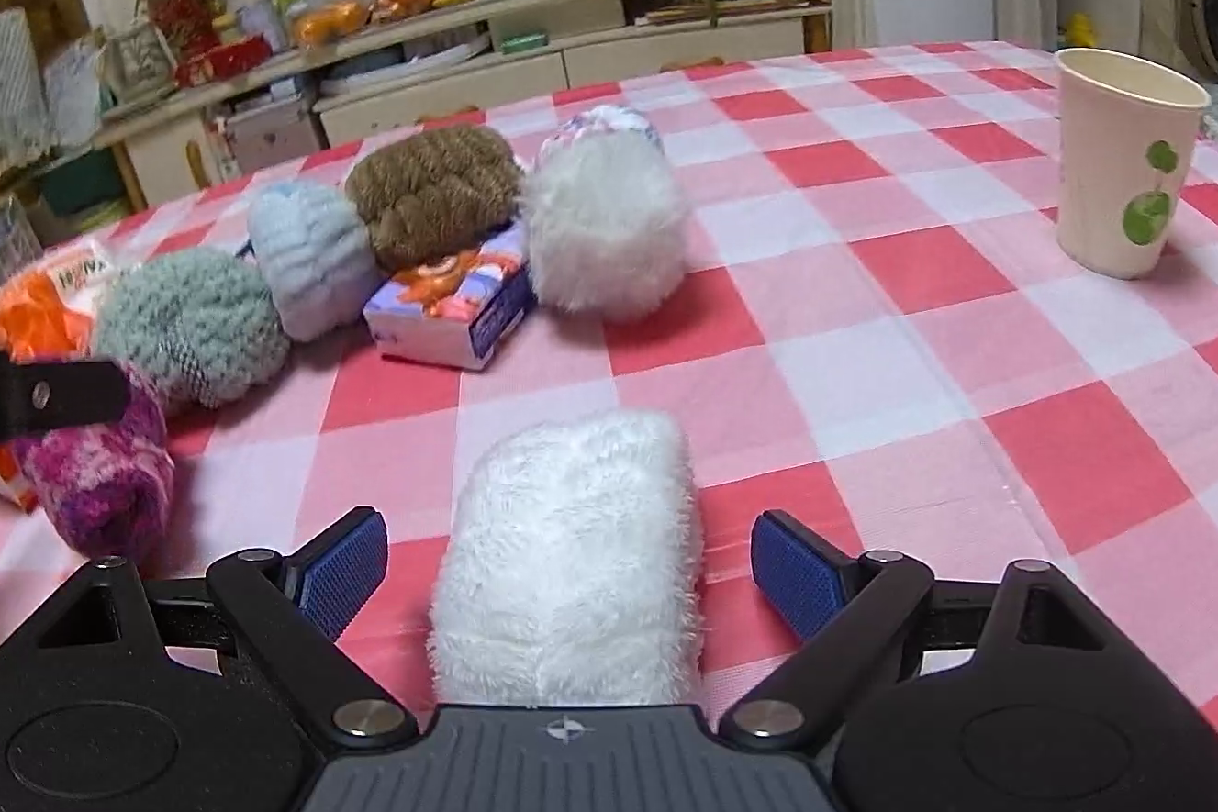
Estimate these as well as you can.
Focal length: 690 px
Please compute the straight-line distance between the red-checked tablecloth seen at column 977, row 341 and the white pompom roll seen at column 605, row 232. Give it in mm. Just about 128 millimeters.
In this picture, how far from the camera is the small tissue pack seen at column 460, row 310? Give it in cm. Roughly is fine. Close to 23 centimeters.
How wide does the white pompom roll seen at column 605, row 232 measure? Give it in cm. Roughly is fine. Best guess: 5 centimeters.
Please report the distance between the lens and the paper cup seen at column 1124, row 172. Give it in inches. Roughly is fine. 7 inches from the camera.
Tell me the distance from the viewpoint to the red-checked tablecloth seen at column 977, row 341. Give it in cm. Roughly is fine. Maybe 20 centimeters.
